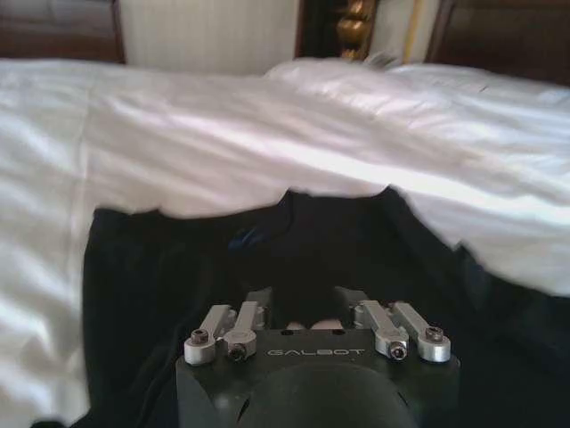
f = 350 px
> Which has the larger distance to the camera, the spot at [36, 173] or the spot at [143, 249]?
Between the spot at [36, 173] and the spot at [143, 249], the object deeper in the scene is the spot at [36, 173].
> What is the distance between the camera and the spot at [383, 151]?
The image puts the spot at [383, 151] at a depth of 0.614 m.
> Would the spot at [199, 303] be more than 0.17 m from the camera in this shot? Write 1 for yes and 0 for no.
1
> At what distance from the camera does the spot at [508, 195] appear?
The spot at [508, 195] lies at roughly 0.518 m from the camera.
